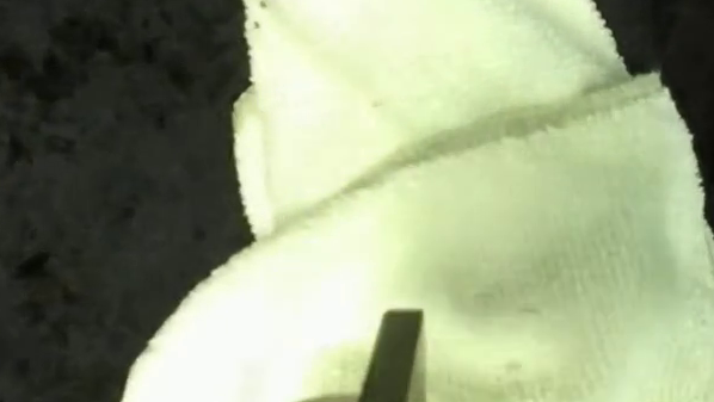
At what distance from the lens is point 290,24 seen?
0.620ft

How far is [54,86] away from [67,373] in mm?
86

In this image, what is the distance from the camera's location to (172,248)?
24.7 cm

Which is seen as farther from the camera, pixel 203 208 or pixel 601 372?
pixel 203 208

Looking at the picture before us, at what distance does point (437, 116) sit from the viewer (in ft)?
0.597

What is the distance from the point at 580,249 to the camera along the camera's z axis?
175 millimetres

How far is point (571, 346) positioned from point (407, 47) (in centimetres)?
7.0

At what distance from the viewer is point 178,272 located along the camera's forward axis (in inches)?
9.85

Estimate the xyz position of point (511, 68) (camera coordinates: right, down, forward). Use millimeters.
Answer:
(32, -28, 181)

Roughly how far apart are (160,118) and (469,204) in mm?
94

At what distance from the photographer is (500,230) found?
0.175m

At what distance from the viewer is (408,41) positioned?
183 millimetres

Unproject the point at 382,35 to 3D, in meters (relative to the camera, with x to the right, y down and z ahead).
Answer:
(0.006, -0.034, 0.184)

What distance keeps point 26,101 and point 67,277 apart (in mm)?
50

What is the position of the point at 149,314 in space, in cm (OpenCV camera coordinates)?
(-5.7, 3.2, 25.6)

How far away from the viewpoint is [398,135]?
183 millimetres

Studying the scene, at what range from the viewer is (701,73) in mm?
211

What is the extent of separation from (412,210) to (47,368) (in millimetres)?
142

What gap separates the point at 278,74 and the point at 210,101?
0.043m
